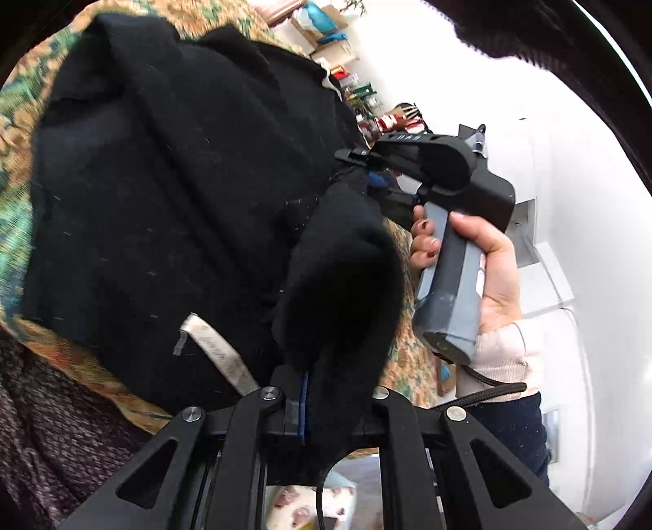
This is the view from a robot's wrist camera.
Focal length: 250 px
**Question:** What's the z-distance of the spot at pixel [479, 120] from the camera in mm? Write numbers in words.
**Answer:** One thousand six hundred eighty-four millimetres.

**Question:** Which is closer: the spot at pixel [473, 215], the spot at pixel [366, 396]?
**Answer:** The spot at pixel [366, 396].

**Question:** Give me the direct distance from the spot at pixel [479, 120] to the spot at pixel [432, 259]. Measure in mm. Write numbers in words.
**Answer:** Two thousand five hundred thirty millimetres.

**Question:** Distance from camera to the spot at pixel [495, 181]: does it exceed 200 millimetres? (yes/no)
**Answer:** No.

